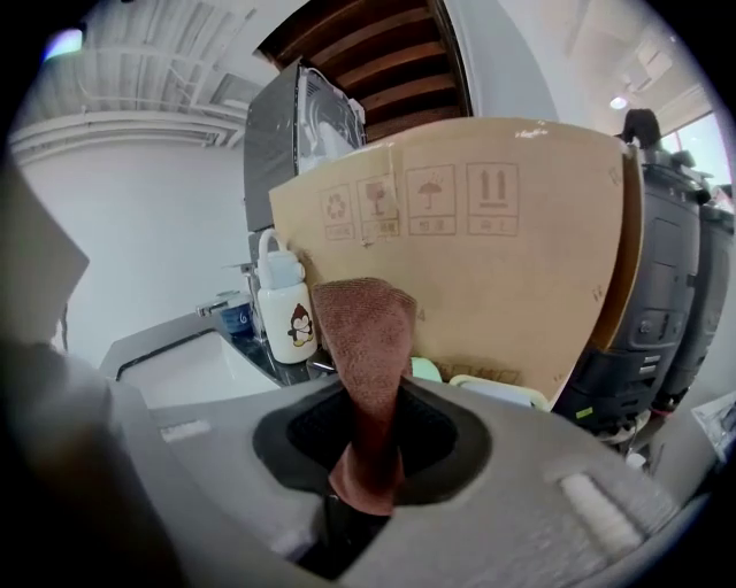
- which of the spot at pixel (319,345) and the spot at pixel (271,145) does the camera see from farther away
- The spot at pixel (271,145).
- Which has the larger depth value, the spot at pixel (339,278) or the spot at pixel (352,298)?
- The spot at pixel (339,278).
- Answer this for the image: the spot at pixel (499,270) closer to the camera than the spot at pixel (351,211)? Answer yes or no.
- Yes.
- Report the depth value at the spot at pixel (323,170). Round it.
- 20 cm.
